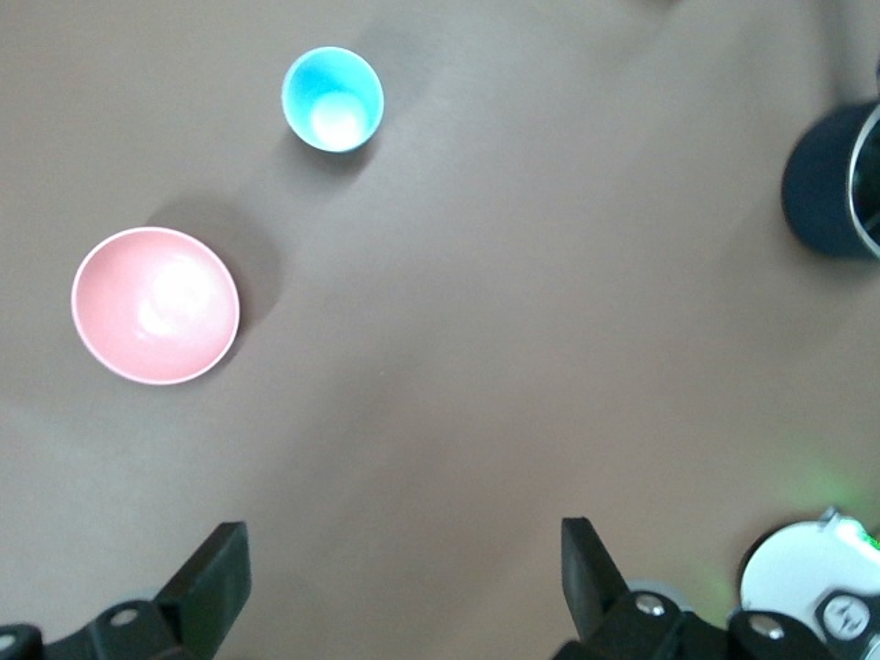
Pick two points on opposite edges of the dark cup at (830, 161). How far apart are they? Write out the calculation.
Actual size ≈ 14.6 cm
Edge pixels: (830, 110), (830, 256)
Size in pixels = 256 - 110 = 146 px
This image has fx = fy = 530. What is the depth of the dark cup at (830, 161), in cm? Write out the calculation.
Distance = focal length · actual size / size in pixels = 530 · 14.6 / 146 = 53.0 cm
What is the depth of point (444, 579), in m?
0.591
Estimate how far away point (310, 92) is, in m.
0.462
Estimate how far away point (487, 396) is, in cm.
55.6
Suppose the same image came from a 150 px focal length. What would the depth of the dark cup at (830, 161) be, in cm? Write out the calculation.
Distance = focal length · actual size / size in pixels = 150 · 14.6 / 146 = 15.0 cm
